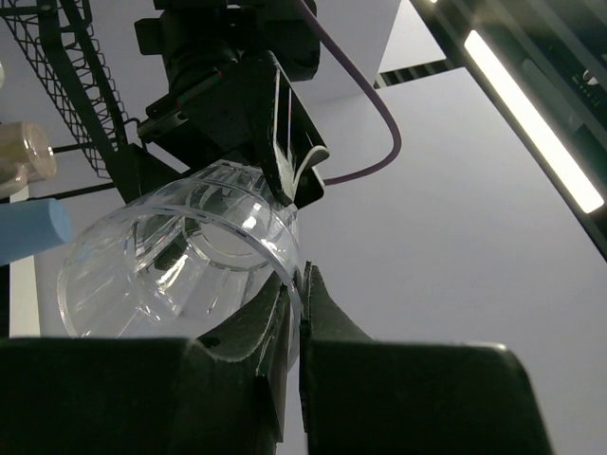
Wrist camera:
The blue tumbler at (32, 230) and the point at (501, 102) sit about 2532 mm from each other.
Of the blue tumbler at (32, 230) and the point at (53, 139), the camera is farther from the point at (53, 139).
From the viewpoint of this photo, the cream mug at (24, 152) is 491 mm away.
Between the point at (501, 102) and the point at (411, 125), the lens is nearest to the point at (411, 125).
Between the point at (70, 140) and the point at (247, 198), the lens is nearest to the point at (247, 198).
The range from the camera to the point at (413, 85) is 1088 mm.
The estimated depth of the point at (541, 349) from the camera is 754 mm.
